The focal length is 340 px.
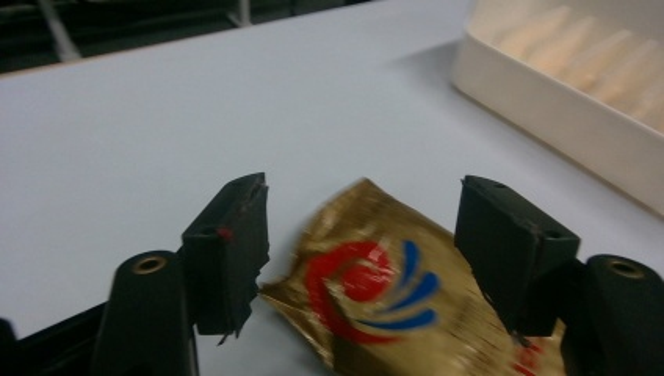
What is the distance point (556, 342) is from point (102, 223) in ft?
0.69

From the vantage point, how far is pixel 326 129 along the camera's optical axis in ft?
0.81

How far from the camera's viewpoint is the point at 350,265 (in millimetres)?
149

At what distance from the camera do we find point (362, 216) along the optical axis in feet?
0.56

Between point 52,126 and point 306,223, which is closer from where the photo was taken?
point 306,223

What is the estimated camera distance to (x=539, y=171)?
24.7cm

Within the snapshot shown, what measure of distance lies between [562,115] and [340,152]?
16.1 centimetres

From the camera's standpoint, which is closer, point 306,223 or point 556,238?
point 556,238

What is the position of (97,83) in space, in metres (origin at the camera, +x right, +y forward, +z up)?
(-0.171, 0.245, 0.076)

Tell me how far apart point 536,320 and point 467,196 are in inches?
1.37

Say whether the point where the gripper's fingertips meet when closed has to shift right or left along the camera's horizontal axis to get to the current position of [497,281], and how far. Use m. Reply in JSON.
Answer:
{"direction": "right", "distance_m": 0.031}

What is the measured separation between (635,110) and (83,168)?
13.96 inches

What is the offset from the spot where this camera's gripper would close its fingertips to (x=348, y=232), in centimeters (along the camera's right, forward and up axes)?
(-0.2, 4.8, -1.4)

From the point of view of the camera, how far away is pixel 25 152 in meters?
0.19

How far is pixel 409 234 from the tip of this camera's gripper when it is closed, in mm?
60

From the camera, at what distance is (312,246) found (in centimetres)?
15.5

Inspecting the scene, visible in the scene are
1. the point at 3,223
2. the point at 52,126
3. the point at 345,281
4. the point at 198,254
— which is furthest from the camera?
the point at 52,126

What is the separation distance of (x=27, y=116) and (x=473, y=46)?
316 mm

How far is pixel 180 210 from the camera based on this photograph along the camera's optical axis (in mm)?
183

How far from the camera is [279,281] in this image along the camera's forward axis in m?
0.15

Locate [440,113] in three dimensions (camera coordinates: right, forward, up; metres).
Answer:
(0.089, 0.279, 0.061)

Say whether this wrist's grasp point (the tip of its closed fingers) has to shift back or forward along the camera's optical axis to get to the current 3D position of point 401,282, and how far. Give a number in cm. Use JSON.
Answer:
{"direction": "forward", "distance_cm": 3.1}

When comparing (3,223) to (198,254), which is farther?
(3,223)

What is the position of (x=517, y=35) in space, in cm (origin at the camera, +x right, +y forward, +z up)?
(14.3, 26.0, 11.8)

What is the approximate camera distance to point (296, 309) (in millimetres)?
141

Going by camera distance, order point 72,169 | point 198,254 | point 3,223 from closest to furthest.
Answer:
point 198,254 < point 3,223 < point 72,169

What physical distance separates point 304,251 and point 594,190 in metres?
0.22
